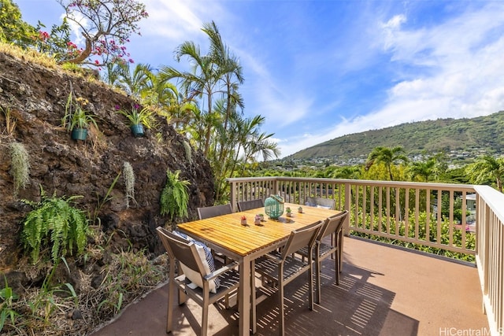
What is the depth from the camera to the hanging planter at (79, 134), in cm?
265.2
